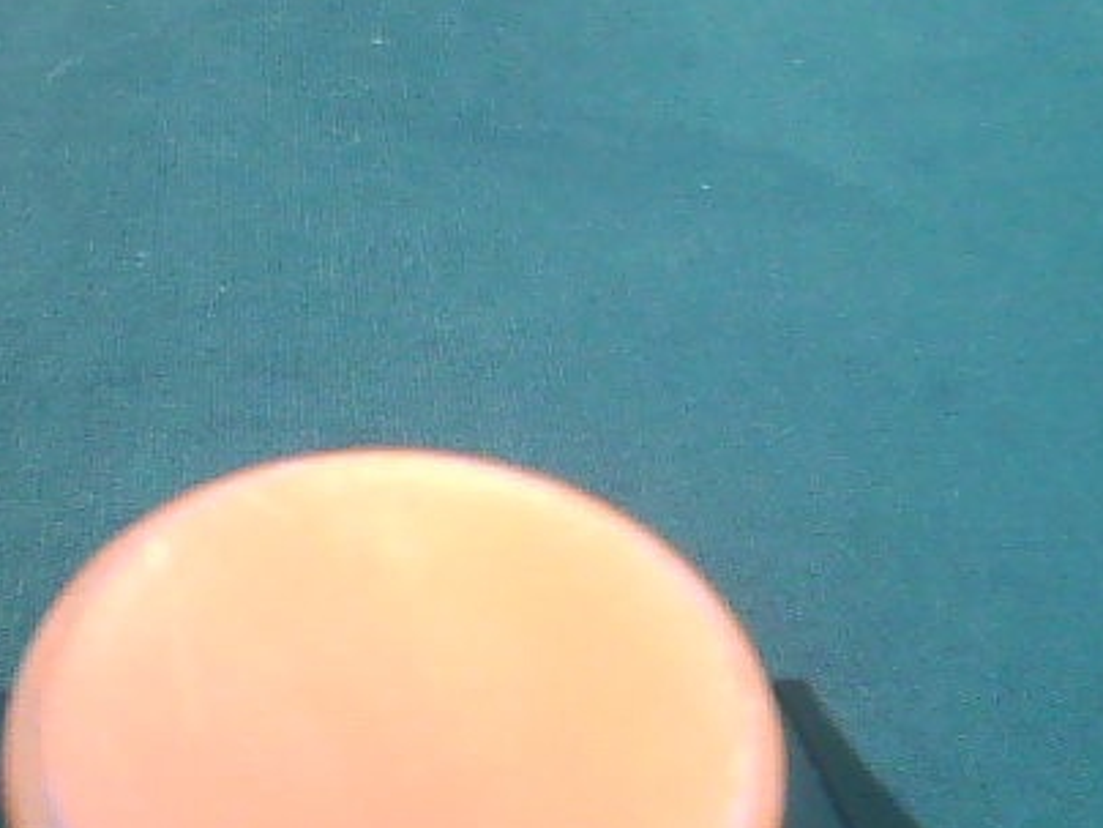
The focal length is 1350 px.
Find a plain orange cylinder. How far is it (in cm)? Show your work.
Position in the image: (394, 755)
Opposite edges: (4, 776), (782, 776)
Size in pixels = 782 - 4 = 778 px
Actual size ≈ 4.4 cm
Distance from the camera = focal length · actual size / size in pixels = 1350 · 4.4 / 778 = 7.6 cm
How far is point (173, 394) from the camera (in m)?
0.482
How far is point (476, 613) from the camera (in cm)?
8.6
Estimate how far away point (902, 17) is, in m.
0.642
